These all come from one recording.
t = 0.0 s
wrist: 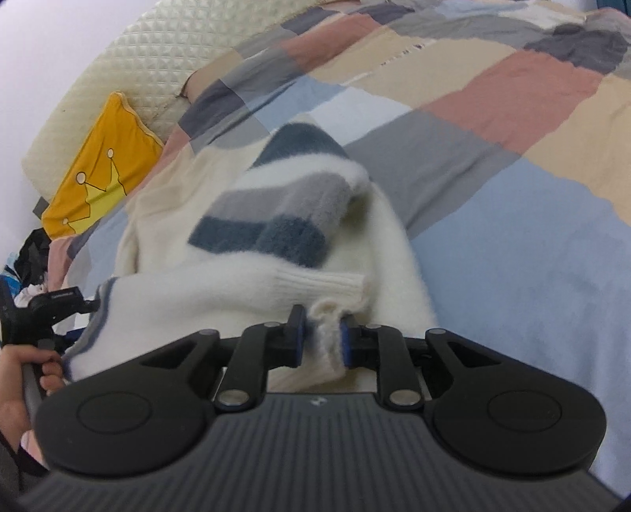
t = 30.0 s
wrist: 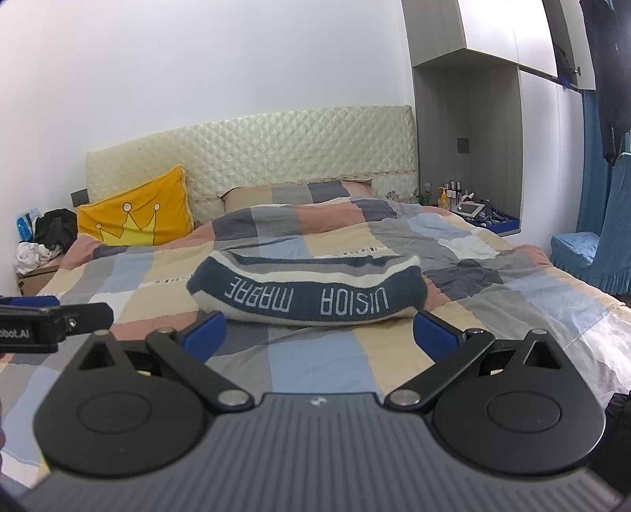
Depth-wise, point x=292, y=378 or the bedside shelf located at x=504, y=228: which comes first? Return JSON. {"estimate": "point x=292, y=378"}
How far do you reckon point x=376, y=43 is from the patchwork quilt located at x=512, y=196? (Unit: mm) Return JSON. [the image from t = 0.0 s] {"estimate_mm": 604}
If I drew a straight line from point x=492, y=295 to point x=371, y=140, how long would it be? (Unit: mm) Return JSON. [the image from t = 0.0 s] {"estimate_mm": 243}
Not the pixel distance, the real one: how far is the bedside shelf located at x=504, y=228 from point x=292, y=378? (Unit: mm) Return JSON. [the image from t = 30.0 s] {"estimate_mm": 1379}
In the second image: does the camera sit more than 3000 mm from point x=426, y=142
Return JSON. {"estimate": false}
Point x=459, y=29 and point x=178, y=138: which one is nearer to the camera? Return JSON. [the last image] {"estimate": "point x=459, y=29"}
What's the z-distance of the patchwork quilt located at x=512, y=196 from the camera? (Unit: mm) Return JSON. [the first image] {"estimate_mm": 185}
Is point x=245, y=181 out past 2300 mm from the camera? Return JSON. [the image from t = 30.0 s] {"estimate": false}
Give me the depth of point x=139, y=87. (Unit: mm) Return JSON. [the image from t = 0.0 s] {"estimate_mm": 807}
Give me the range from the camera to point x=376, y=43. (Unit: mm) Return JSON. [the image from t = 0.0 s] {"estimate_mm": 580}
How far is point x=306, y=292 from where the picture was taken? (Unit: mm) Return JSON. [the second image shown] {"estimate_mm": 577}
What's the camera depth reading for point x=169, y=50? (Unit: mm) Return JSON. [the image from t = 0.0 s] {"estimate_mm": 774}
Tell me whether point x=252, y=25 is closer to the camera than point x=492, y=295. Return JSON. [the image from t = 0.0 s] {"estimate": false}
